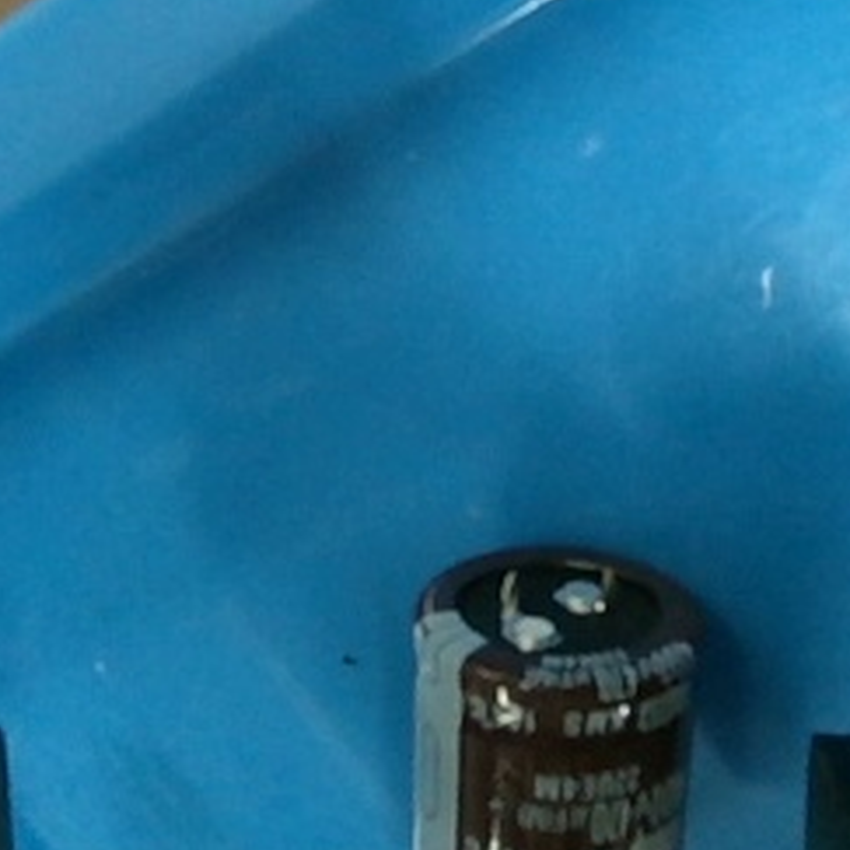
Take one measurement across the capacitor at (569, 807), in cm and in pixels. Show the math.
Physical size ~ 2.8 cm
Edge pixels: (413, 802), (683, 812)
Size in the image = sqrt((683 - 413)**2 + (812 - 802)**2) = 270 px
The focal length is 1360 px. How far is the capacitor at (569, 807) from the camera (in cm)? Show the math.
Distance from the camera = focal length * physical size / size in the image = 1360 * 2.8 / 270 = 14.1 cm
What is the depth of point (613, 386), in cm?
15.0
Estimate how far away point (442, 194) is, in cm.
14.7
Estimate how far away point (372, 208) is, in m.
0.148
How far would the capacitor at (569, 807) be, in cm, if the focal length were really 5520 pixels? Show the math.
Distance from the camera = focal length * physical size / size in the image = 5520 * 2.8 / 270 = 57.2 cm
